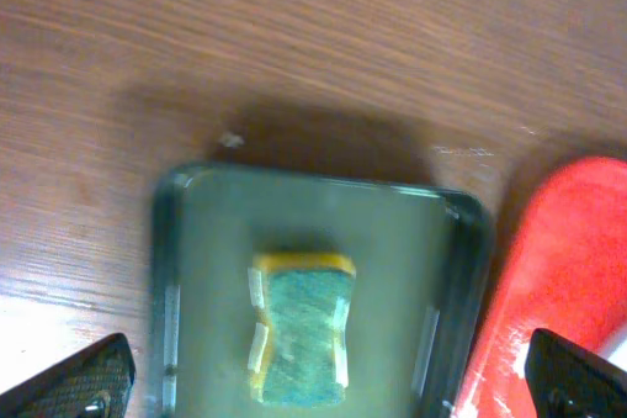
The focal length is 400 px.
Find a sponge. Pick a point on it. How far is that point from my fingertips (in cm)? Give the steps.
Where the fingertips would meet: at (328, 353), depth ≈ 9.5 cm
Sponge: at (299, 282), depth ≈ 24.3 cm
Ahead = object depth - fingertip depth = 24.3 - 9.5 = 14.8 cm
Right of the fingertips ≈ -1.9 cm
Down from the fingertips ≈ 1.0 cm
Distance = sqrt(ahead^2 + right^2 + down^2) = sqrt(14.8^2 + (-1.9)^2 + 1.0^2) = 15.0 cm
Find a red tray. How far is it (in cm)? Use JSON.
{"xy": [617, 253], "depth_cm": 29.1}
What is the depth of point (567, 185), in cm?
27.2
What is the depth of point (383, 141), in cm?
25.1
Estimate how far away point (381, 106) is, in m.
0.247
